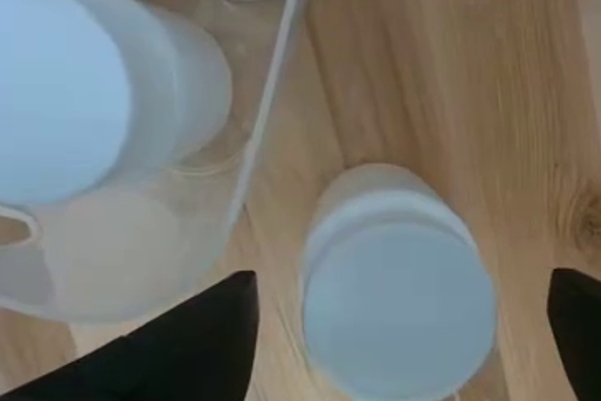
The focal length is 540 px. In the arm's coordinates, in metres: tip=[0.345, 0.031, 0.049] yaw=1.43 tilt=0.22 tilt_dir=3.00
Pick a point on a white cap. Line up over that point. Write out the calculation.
White cap: at (398, 317)
Where the gripper would land: (410, 295)
Error right in the image ≈ -0.003 m
Error up in the image ≈ 0.000 m
Image right, in the arm's axes = (cos(yaw), sin(yaw)) = (cos(1.43), sin(1.43)) = (0.140, 0.990)
Image up, in the arm's axes = (-sin(yaw), cos(yaw)) = (-0.990, 0.140)
Move = error right * image right + error up * image up = -0.003 * (0.140, 0.990) + 0.000 * (-0.990, 0.140) = (0.000, -0.003) m
Target = tip + move = (0.345, 0.031) + (0.000, -0.003) = (0.345, 0.028) m
Length of the move = sqrt(0.000^2 + (-0.003)^2) = 0.003 m
Lined up before the move (within 0.02 m)? 0.003 < 0.02, so yes
